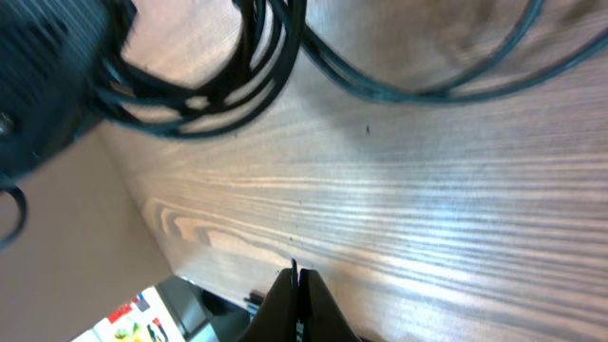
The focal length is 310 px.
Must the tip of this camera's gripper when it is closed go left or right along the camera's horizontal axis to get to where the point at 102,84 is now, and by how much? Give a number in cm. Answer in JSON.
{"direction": "left", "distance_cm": 7.8}

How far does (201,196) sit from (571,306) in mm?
444

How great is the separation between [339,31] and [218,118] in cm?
19.4

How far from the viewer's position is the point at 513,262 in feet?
0.68

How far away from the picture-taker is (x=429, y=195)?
0.746 feet

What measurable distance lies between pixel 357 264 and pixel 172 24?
33.0 centimetres

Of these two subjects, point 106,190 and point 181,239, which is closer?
point 181,239

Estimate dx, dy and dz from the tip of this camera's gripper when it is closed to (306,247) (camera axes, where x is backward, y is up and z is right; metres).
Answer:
(-0.266, -0.055, 0.007)

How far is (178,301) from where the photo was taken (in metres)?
2.14

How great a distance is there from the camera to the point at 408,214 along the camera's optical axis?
247mm

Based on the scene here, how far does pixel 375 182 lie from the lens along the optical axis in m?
0.26

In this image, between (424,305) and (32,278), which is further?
(32,278)

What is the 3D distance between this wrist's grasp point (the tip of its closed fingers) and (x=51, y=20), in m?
0.12

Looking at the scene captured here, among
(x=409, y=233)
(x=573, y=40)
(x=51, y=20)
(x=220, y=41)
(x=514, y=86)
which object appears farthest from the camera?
(x=220, y=41)

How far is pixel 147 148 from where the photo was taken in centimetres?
55.3

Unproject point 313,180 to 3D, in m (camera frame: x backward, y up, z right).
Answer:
(-0.303, -0.010, 0.013)

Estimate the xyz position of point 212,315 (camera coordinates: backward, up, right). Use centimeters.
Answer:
(-227.5, -108.0, -65.7)

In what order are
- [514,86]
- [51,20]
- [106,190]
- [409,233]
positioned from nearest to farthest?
[51,20]
[514,86]
[409,233]
[106,190]

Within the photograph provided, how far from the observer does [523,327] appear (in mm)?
224

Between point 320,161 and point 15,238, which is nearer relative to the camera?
point 320,161

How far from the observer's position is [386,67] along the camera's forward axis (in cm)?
20.7

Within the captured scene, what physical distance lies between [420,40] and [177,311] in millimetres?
2402

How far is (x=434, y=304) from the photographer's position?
0.890ft

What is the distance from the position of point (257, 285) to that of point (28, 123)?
43.8cm

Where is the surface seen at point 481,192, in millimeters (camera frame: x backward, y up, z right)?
(-202, -14, 119)

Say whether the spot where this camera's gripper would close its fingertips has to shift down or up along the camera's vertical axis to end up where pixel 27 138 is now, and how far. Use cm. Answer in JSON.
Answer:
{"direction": "up", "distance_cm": 4.7}
